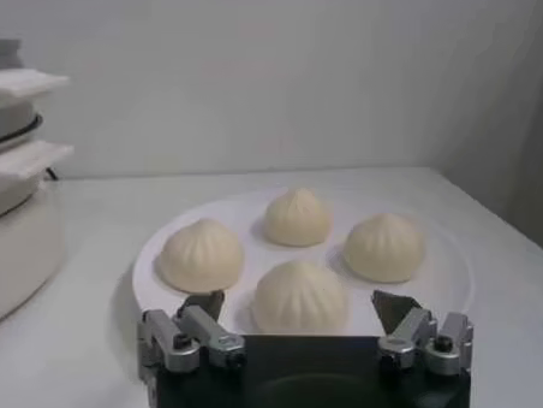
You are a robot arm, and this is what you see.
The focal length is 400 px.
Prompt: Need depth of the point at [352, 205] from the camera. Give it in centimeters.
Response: 51.5 centimeters

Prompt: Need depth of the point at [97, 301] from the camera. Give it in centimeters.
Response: 37.2 centimeters

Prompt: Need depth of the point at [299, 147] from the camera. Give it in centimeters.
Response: 71.9 centimeters

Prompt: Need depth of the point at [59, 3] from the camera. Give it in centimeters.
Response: 59.0 centimeters

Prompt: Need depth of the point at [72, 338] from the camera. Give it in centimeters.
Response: 32.5 centimeters

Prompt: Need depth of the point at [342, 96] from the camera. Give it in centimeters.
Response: 68.9 centimeters

